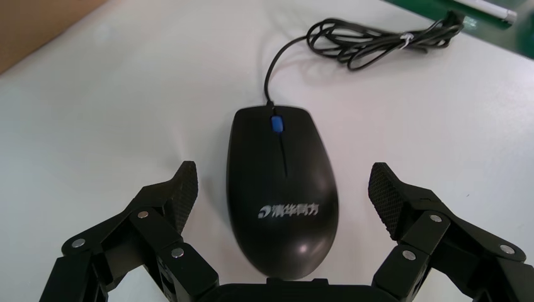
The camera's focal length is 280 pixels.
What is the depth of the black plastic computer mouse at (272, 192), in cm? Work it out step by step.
Real size: about 6.0 cm
Opposite edges: (227, 197), (335, 186)
Size in pixels = sqrt((335 - 227)^2 + (197 - 186)^2) = 109 px
Depth = focal length * real size / size in pixels = 280 * 6.0 / 109 = 15.4 cm
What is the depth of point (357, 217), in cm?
17.3
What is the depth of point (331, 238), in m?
0.14
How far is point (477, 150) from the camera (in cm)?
20.9
